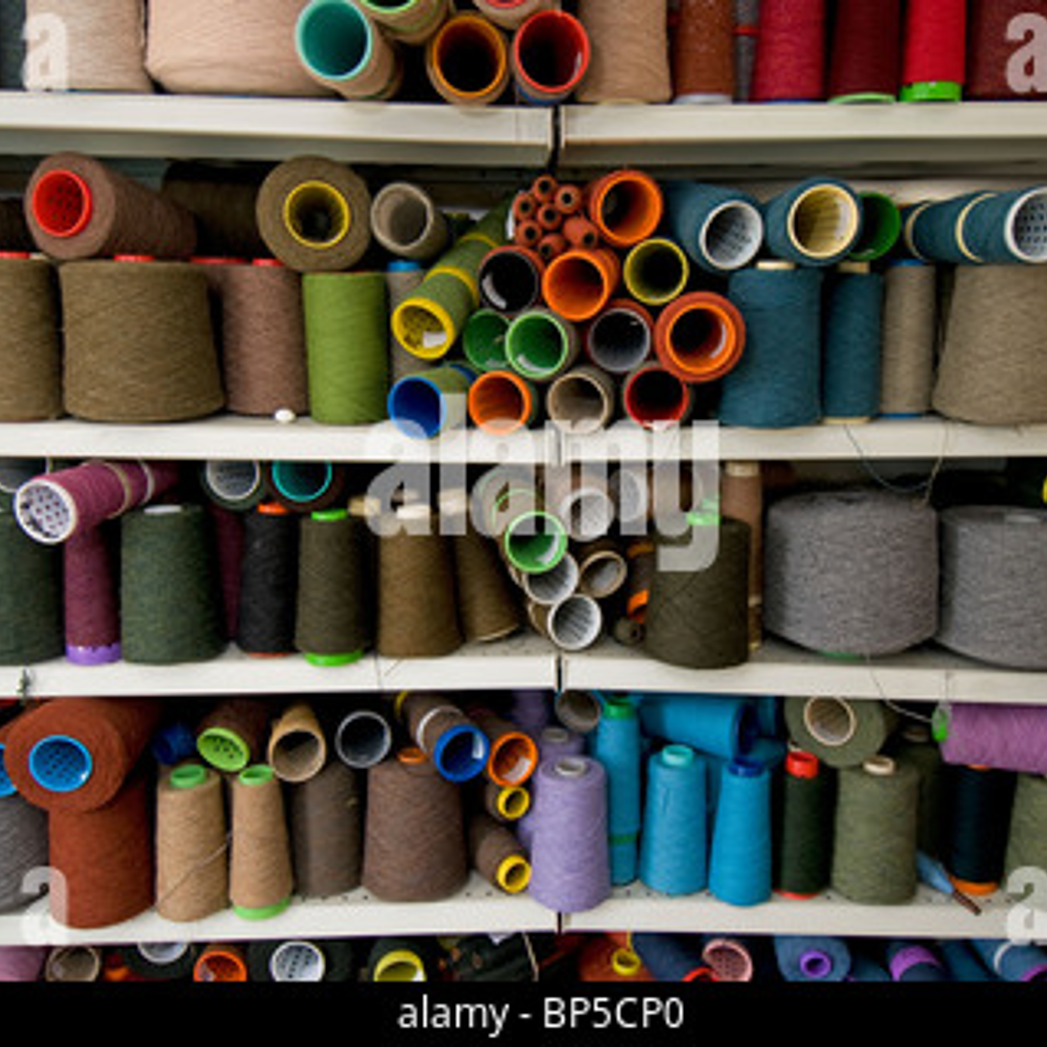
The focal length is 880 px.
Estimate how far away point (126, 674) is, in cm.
91.7
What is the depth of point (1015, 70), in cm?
84.5
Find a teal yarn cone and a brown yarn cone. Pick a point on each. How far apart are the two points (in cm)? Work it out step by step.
Teal yarn cone: pixel (621, 786), depth ~ 98.2 cm
Brown yarn cone: pixel (192, 845), depth ~ 93.7 cm
Difference in the image plane ~ 46.2 cm
Depth difference = 98.2 - 93.7 = 4.5 cm
Straight-line distance = sqrt(difference in the image plane**2 + depth difference**2) = sqrt(46.2**2 + 4.5**2) = 46.4 cm
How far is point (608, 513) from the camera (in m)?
0.883
